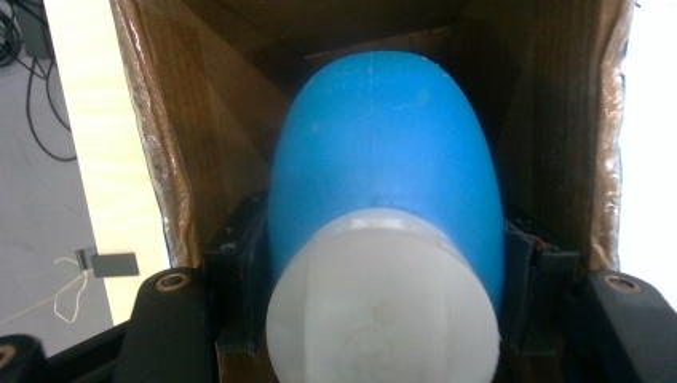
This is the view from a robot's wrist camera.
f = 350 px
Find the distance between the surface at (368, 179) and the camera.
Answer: ~2.8 inches
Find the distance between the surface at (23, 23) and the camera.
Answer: ~40.0 inches
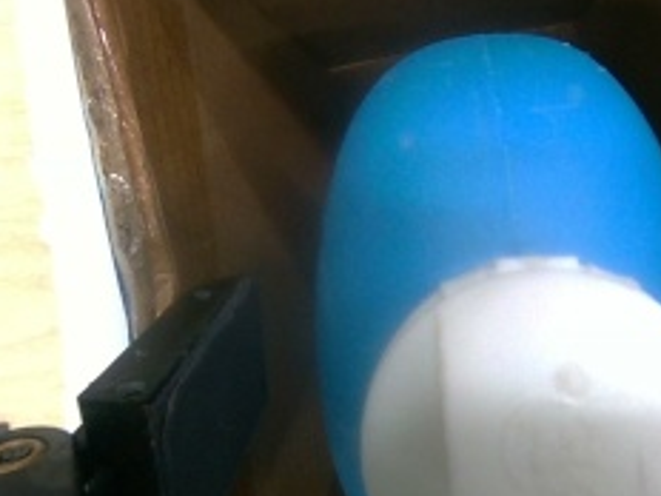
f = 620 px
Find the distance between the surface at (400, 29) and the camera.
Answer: ~7.3 inches
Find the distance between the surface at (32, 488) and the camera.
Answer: ~2.4 inches
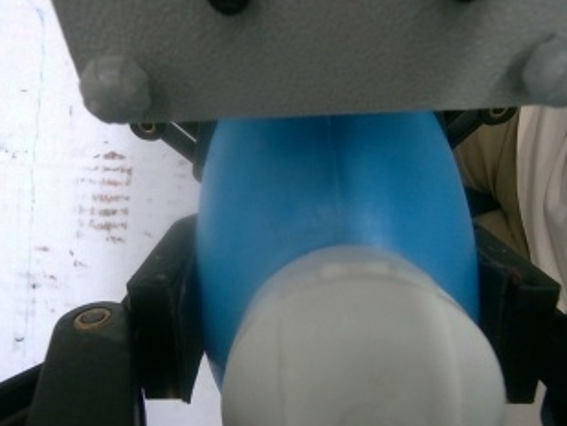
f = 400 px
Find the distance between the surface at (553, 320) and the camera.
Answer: ~2.9 inches
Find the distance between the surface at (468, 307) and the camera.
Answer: ~3.0 inches
